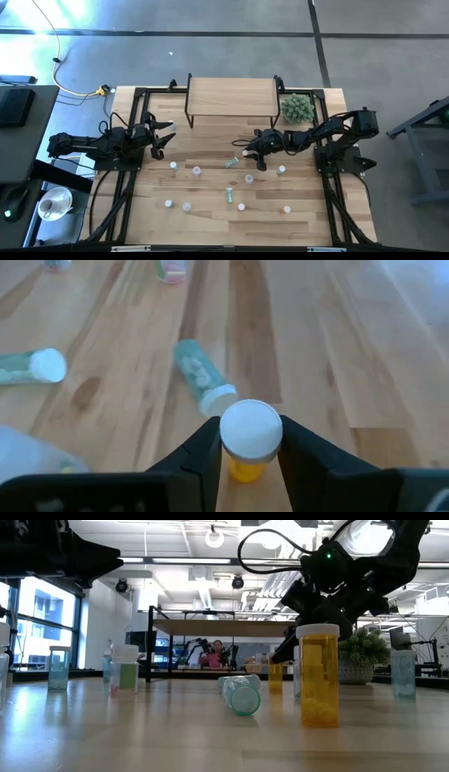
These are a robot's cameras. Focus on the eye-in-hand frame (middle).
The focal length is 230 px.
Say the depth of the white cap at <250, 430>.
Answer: Around 91 mm
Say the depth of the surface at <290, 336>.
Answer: Around 205 mm
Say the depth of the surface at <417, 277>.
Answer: Around 247 mm
